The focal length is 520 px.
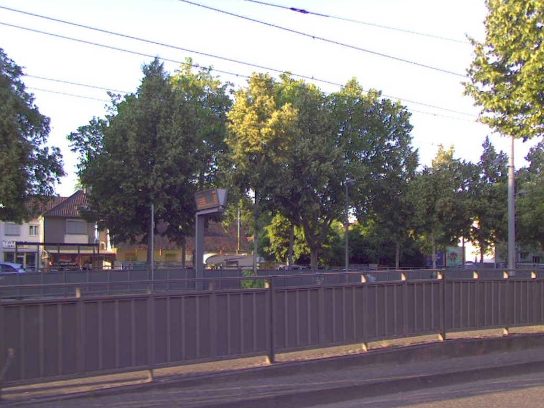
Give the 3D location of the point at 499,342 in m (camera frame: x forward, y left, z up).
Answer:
(7.78, -3.35, -1.97)

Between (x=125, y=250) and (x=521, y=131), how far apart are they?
156 feet

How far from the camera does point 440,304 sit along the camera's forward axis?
738 centimetres

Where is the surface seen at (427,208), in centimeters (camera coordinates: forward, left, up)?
(2465, -717, -23)

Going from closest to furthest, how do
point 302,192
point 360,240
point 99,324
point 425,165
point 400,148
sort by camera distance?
point 99,324 < point 425,165 < point 302,192 < point 400,148 < point 360,240

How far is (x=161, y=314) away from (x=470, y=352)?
4429mm

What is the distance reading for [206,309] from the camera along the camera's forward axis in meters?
5.43

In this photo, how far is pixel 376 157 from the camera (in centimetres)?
4202

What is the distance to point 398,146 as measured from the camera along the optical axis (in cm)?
4037

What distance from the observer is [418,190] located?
79.9 ft

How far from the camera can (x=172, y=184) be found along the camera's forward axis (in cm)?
2895

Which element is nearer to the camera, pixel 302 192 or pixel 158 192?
pixel 158 192

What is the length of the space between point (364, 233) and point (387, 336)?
196 ft

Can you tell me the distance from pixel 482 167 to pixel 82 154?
107 ft

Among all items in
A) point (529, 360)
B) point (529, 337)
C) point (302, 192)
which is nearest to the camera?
point (529, 360)

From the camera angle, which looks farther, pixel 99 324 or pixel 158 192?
pixel 158 192

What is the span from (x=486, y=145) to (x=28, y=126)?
120 ft

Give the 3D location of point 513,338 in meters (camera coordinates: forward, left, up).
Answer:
(7.95, -3.62, -1.96)

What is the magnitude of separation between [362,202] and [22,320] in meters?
44.3

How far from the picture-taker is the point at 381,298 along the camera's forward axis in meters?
6.82

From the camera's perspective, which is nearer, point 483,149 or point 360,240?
point 483,149

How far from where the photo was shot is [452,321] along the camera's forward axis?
293 inches

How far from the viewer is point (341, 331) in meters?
6.41
